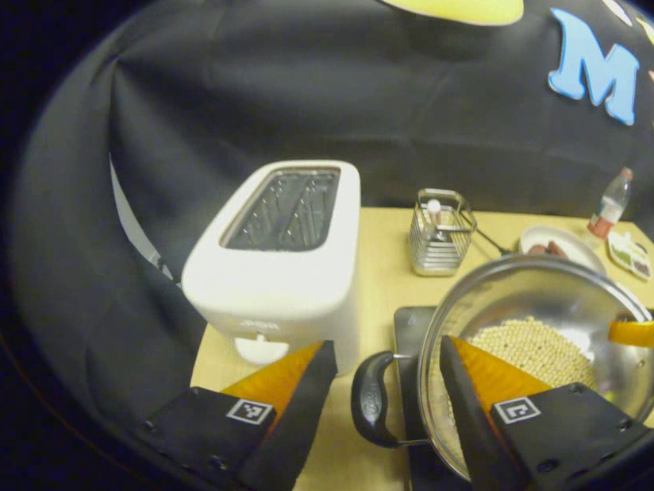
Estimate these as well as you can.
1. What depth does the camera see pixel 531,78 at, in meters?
0.254 m
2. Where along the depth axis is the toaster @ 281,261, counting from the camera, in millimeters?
171 mm
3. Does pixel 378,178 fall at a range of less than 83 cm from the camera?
yep
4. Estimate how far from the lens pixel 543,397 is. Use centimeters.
5.0 cm
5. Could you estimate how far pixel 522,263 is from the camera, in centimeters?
18.7 cm
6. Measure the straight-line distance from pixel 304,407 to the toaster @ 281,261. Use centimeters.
10.7 cm
